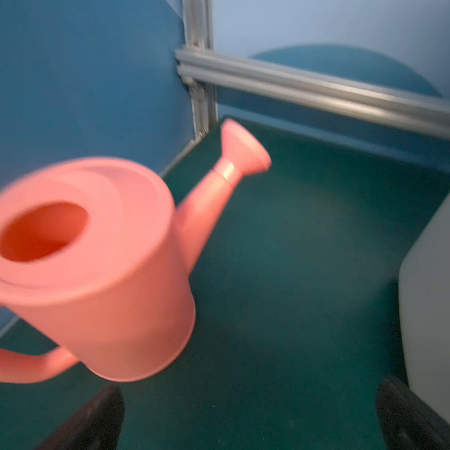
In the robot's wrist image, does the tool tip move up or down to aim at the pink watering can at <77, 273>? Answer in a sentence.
To be aimed dead at the pink watering can at <77, 273>, I should move in my camera view up.
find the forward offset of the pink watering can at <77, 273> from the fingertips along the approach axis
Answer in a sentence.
The fingertips would draw even with the pink watering can at <77, 273> after a forward move of 0.03 m.
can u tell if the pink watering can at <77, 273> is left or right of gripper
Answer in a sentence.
To bring the tool in line with the pink watering can at <77, 273>, nudge it left.
